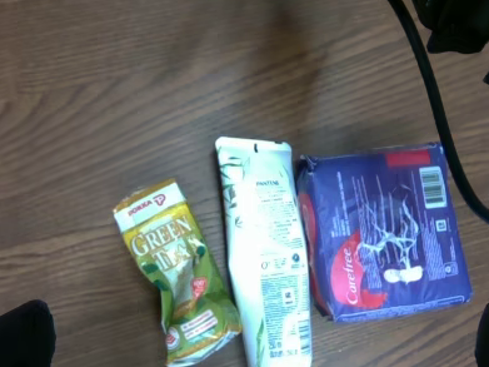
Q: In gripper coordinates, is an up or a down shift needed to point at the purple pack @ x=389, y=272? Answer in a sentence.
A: In gripper coordinates, the vertical direction toward the purple pack @ x=389, y=272 is down.
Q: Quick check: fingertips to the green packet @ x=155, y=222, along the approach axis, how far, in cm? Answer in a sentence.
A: The green packet @ x=155, y=222 lies ahead of the gripper tips, along the gripper axis, by 18.6 centimetres.
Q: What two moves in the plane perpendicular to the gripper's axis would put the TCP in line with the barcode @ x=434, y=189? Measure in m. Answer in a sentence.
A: In the gripper's frame, pointing the fingers straight at the barcode @ x=434, y=189 calls for a shift of 0.138 metres to the right and 0.074 metres down.
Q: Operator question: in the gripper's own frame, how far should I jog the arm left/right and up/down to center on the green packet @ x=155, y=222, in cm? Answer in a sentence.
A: To center the green packet @ x=155, y=222 on the tool axis, the gripper moves 7.6 centimetres to the left and 8.8 centimetres down.
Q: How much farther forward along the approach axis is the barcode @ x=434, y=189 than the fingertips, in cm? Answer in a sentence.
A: The fingertips would draw level with the barcode @ x=434, y=189 after a forward move of 21.2 centimetres.
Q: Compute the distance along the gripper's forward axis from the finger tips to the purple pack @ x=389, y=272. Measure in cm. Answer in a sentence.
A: Depth-wise, along the approach, the purple pack @ x=389, y=272 lies in front of the fingers by 17.1 centimetres.
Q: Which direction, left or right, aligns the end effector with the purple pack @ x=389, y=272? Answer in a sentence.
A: Relative to my fingers, the purple pack @ x=389, y=272 is on my right.
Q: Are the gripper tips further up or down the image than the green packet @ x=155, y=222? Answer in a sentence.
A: In the image, the gripper tips appear further down.
